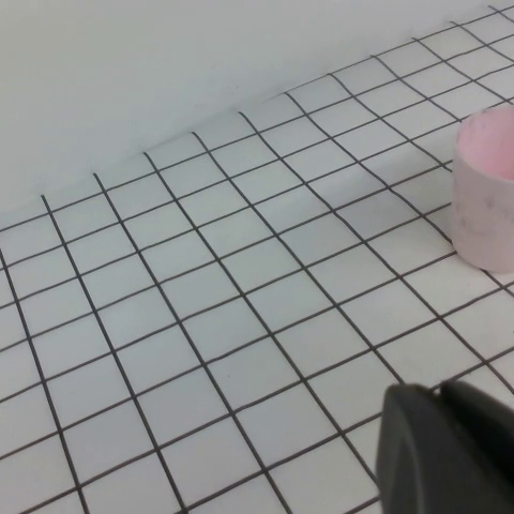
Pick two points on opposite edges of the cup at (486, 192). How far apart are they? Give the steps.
Real size ≈ 11.4 cm
Opposite edges: (486, 110), (486, 269)
Size in the image = 269 − 110 = 159 px
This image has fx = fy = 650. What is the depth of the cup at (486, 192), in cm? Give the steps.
Distance from the camera = focal length × real size / size in the image = 650 × 11.4 / 159 = 46.6 cm
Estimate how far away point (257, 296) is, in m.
0.493
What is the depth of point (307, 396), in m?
0.424
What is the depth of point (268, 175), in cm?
59.7
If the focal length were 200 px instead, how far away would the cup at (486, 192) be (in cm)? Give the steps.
Distance from the camera = focal length × real size / size in the image = 200 × 11.4 / 159 = 14.3 cm
